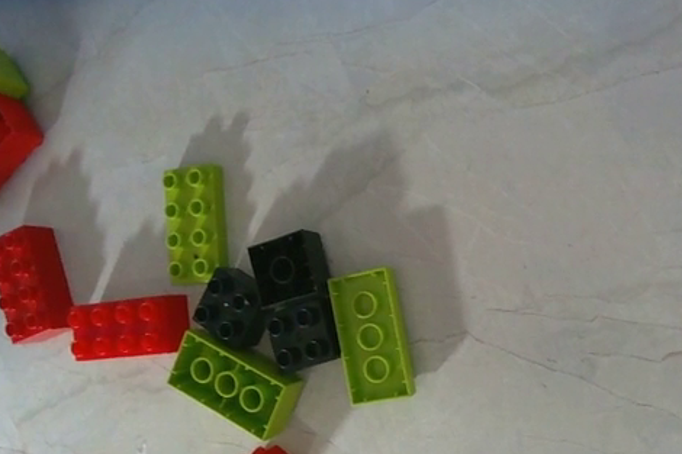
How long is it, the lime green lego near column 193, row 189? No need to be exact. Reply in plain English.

Maybe 6 centimeters.

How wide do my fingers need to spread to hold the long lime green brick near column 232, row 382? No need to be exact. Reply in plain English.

Somewhere near 4 centimeters.

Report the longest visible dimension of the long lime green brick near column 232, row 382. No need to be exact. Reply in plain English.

About 7 centimeters, I think.

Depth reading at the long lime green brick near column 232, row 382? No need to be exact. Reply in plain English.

I'd say 30 centimeters.

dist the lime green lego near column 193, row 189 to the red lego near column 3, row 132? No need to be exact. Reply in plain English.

Roughly 13 centimeters in a straight line.

